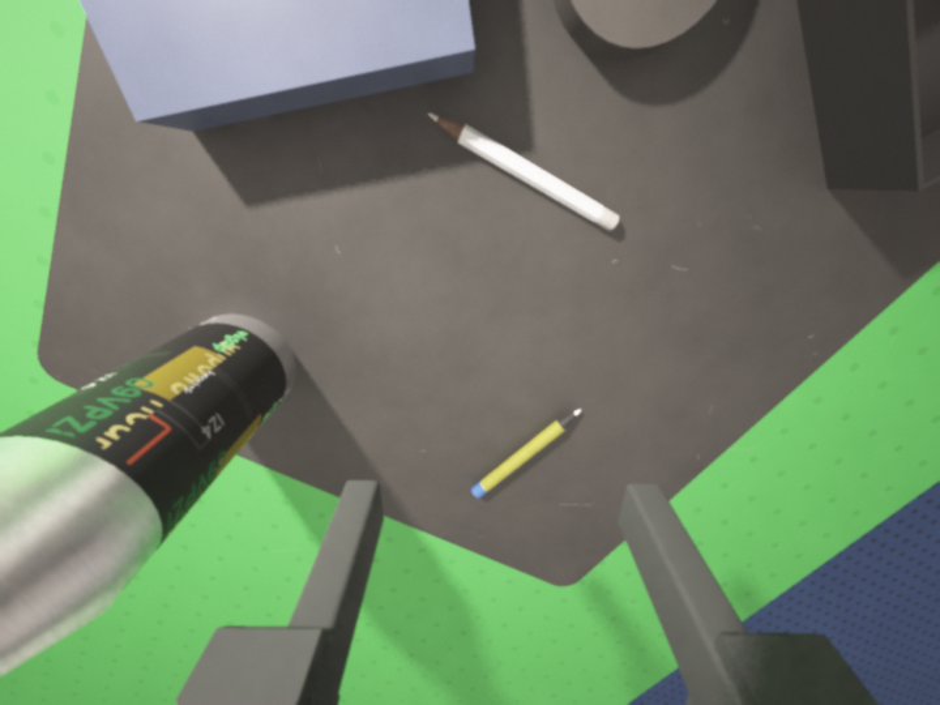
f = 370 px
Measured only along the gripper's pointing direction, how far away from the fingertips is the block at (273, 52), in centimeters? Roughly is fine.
I'd say 9cm.
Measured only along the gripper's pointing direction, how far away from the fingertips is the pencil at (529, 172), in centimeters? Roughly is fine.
I'd say 12cm.
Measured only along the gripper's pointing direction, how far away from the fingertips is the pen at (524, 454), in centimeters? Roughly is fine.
I'd say 12cm.
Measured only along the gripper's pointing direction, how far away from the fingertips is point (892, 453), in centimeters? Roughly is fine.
I'd say 13cm.
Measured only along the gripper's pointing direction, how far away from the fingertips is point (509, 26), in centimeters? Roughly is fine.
I'd say 13cm.
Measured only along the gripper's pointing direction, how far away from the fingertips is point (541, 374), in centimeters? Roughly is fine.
I'd say 13cm.
